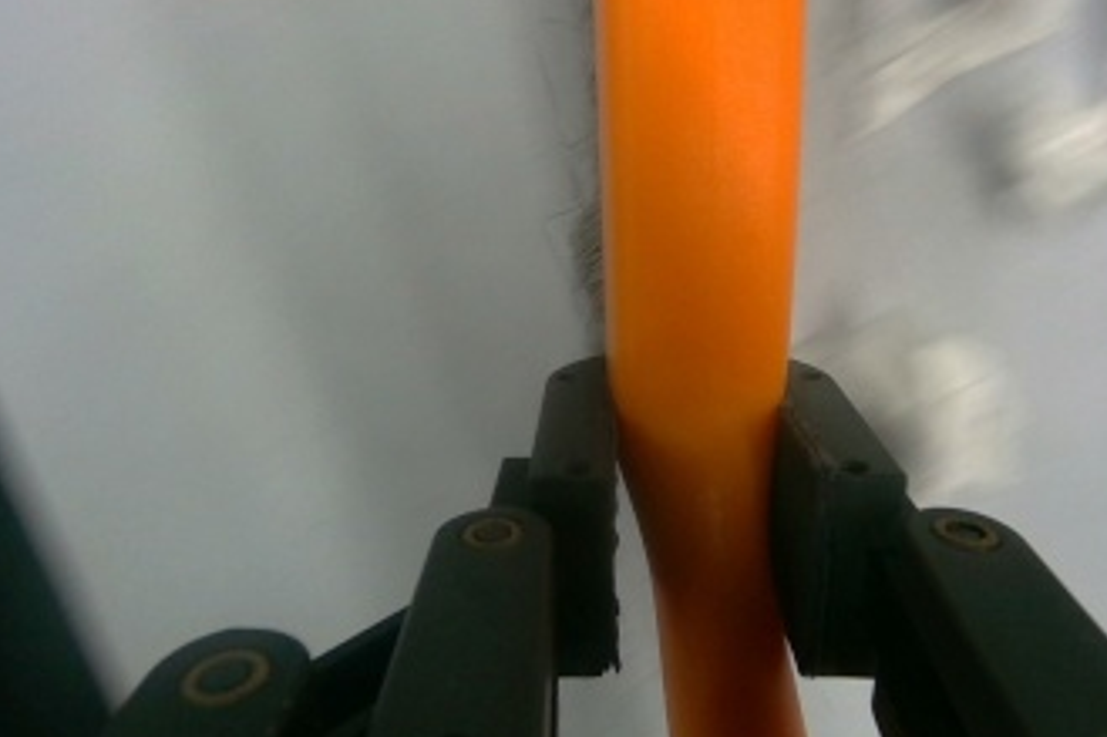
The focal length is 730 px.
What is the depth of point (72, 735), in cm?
18.1
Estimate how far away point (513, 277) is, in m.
0.15
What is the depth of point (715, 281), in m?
0.09
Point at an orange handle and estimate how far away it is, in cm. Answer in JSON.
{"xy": [701, 31], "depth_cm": 7.9}
